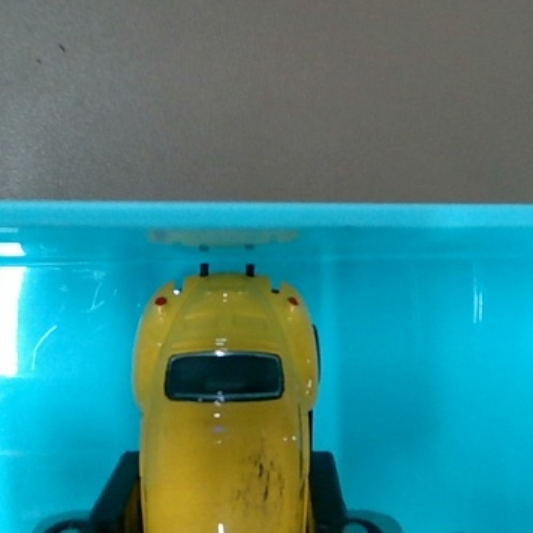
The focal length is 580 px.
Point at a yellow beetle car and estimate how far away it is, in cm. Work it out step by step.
Position in the image: (225, 346)
Endpoints: (141, 440), (309, 440)
Apparent size = 309 - 141 = 168 px
Physical size: about 3.7 cm
Distance = focal length * physical size / apparent size = 580 * 3.7 / 168 = 12.8 cm
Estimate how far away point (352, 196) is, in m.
0.200
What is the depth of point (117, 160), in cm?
18.4
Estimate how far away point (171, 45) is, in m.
0.188
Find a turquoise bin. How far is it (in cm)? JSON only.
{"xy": [529, 385], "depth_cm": 21.6}
